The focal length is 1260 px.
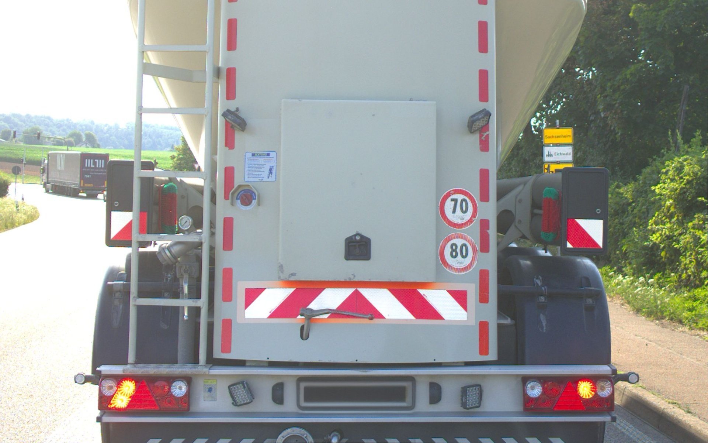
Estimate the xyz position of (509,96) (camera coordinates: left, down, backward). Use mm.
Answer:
(-830, -627, -6633)

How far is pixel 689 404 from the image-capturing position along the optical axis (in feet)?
29.4

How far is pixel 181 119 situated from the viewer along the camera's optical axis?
7.48 m

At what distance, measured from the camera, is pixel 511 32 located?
20.4 ft

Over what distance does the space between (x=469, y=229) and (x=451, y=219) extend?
10cm

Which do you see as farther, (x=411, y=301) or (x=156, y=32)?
(x=156, y=32)

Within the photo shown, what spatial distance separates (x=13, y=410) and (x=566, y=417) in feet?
15.2

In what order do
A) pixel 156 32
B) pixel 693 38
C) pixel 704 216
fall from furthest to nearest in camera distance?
1. pixel 693 38
2. pixel 704 216
3. pixel 156 32

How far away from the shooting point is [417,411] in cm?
591

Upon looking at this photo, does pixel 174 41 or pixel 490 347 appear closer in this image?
pixel 490 347

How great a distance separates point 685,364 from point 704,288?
676 cm

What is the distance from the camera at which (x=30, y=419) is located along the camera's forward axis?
8742 millimetres

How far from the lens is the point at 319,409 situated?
5953 millimetres

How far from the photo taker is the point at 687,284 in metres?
18.2

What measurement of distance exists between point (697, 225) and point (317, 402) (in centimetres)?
1349

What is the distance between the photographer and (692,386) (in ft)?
32.4

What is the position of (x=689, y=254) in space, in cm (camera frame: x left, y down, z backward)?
(-499, 54, -1869)

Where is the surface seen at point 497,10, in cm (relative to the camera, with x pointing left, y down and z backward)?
(-71, -99, -612)

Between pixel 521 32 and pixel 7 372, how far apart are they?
643 centimetres

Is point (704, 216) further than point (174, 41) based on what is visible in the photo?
Yes

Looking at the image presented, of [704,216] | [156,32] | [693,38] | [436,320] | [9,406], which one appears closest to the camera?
[436,320]

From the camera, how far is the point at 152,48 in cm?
661

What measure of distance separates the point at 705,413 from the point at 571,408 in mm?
3118
